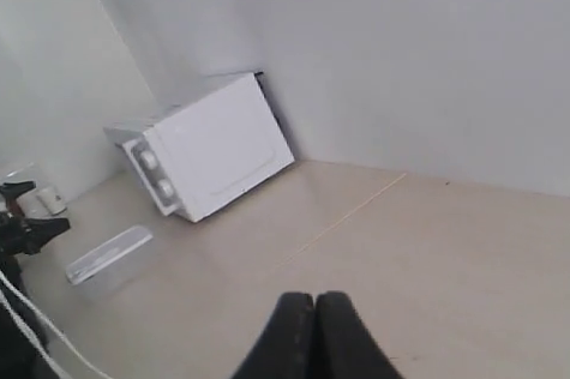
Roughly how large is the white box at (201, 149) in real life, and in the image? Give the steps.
Real size ≈ 34.6 cm
Edges: (141, 179), (272, 115)
Size in the image = √((272 − 141)² + (179 − 115)²) = 146 px
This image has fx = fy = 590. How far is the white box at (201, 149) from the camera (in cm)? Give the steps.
Distance = focal length × real size / size in the image = 590 × 34.6 / 146 = 139.8 cm
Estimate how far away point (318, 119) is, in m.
1.30
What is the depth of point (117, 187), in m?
2.01
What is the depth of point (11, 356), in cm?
113.5
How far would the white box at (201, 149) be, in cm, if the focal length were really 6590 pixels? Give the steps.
Distance = focal length × real size / size in the image = 6590 × 34.6 / 146 = 1561.7 cm
